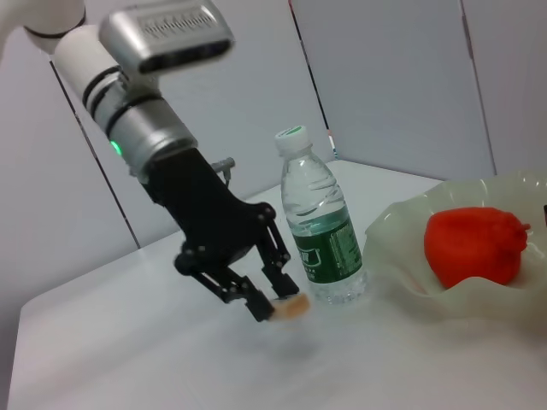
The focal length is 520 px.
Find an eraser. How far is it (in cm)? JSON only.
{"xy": [292, 308], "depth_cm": 39.9}
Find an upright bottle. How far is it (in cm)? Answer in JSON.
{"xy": [320, 222], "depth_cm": 48.1}
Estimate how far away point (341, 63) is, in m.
0.839
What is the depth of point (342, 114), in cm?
91.2
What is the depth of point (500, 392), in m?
0.353
